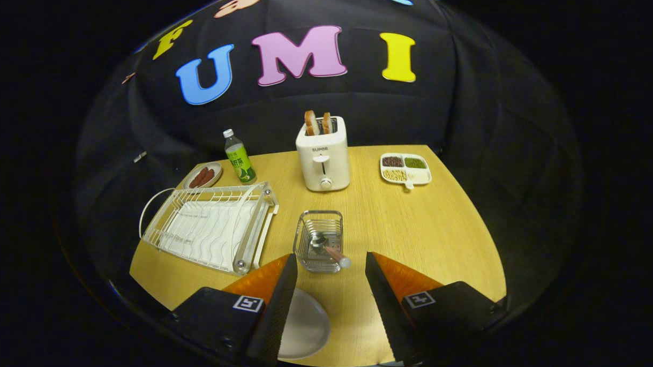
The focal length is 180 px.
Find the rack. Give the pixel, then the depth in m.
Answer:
(211,226), 0.389 m

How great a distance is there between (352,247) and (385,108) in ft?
2.121

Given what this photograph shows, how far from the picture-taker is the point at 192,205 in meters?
0.472

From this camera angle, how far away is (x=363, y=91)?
1.987 ft

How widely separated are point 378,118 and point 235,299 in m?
0.789

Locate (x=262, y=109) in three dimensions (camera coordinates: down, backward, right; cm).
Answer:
(-35.1, -63.4, -26.5)

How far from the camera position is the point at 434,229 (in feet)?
1.061

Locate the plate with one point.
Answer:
(304, 325)

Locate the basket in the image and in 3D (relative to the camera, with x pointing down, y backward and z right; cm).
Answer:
[319,239], at (12.5, -32.5, -1.5)

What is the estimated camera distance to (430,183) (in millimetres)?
447

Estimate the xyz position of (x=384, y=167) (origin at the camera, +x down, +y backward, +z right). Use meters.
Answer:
(-0.054, -0.508, 0.176)

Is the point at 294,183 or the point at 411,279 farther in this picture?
the point at 294,183

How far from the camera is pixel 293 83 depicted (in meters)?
0.570

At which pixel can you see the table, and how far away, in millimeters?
(423, 229), 329 millimeters

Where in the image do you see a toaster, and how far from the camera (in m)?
[323, 154], 0.391 m

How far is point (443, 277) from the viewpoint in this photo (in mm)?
226

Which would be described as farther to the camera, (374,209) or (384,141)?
(384,141)

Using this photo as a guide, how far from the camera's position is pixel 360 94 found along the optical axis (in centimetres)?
61.2

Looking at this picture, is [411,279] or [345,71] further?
[345,71]

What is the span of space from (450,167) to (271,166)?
0.902 metres

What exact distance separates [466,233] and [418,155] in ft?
1.118

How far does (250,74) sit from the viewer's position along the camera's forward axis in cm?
51.9
